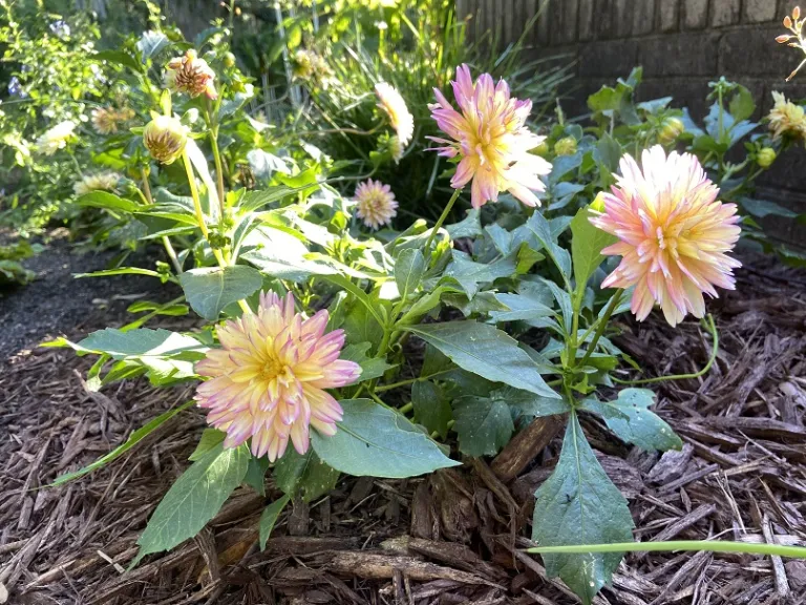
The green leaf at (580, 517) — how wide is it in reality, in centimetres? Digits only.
6.0

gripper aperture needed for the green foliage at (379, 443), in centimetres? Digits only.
4.1

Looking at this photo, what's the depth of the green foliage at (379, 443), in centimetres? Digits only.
52.0

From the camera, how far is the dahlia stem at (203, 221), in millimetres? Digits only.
595

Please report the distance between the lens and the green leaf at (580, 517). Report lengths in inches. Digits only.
21.7

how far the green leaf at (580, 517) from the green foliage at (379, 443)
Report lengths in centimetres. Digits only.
14.0

